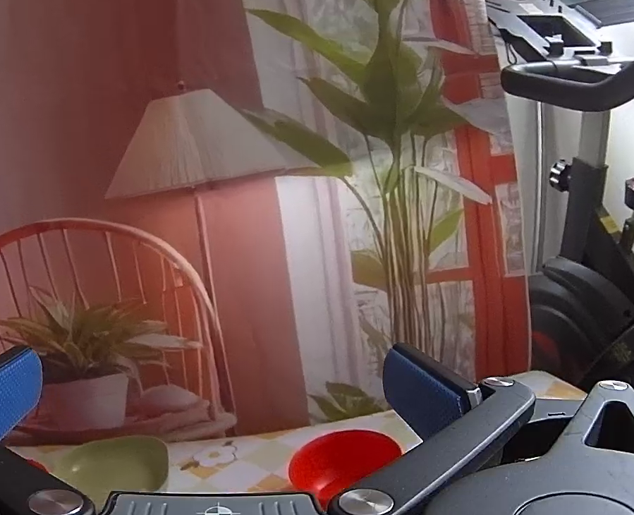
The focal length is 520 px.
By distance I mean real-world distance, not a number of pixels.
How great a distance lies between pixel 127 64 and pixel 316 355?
0.507 metres

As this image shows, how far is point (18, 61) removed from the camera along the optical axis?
576mm

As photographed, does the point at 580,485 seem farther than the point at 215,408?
No

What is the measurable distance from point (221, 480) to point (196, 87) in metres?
0.502

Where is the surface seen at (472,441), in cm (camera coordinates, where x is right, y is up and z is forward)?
(2.5, -2.8, 7.7)

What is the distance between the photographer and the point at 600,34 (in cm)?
79.9

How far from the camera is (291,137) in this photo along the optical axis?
0.717 m

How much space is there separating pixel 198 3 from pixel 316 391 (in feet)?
1.977

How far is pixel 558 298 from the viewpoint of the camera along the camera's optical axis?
2.988 ft

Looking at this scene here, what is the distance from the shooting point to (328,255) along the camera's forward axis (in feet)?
2.552

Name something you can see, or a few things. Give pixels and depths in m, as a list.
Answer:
- exercise bike (589,226): 0.823 m

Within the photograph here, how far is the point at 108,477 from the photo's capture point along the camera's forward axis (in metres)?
0.596

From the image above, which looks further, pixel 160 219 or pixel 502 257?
pixel 502 257

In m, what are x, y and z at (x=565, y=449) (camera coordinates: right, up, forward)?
(0.040, -0.029, 0.072)

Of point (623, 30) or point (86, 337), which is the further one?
point (623, 30)

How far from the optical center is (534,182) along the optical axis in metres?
1.204

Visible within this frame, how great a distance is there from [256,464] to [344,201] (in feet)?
1.257

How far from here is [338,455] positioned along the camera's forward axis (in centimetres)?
57.4
